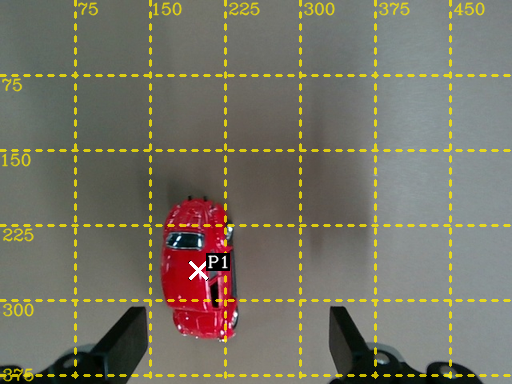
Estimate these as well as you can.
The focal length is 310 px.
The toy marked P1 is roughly 5.1cm across.
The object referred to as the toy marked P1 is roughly 10.0cm long.
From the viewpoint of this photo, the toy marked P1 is 19.4cm away.
